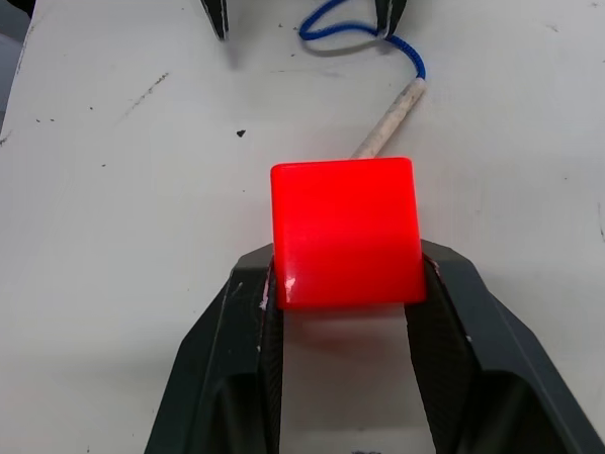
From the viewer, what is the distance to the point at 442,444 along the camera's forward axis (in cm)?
7.1

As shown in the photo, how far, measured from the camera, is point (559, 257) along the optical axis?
0.10m

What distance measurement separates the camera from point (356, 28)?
0.408ft

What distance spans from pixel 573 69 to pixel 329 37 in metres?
0.07

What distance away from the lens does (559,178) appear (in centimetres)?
10.6

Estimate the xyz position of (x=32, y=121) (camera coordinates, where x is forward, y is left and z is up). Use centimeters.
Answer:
(11.5, 8.0, 3.1)

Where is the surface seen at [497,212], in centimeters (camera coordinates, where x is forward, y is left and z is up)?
(10.3, -5.1, 0.4)

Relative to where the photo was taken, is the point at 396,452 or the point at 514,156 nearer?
the point at 396,452

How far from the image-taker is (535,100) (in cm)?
11.4

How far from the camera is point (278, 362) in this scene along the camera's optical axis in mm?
79

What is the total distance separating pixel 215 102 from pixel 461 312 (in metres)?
0.09

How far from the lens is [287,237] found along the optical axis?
0.257 ft

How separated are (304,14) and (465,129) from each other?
0.06 meters

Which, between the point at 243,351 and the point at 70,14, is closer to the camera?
the point at 243,351

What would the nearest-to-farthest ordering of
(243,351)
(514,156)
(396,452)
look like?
(243,351) → (396,452) → (514,156)

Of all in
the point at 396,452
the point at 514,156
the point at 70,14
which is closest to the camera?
the point at 396,452

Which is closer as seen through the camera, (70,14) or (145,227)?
(145,227)

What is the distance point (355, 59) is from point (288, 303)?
82mm

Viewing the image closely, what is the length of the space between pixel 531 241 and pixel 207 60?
10.6cm

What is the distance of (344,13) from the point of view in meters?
0.13

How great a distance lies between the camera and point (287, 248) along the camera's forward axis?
7.8 cm

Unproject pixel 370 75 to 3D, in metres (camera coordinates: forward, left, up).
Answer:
(0.118, -0.020, 0.046)

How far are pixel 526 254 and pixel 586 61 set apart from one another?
67 millimetres
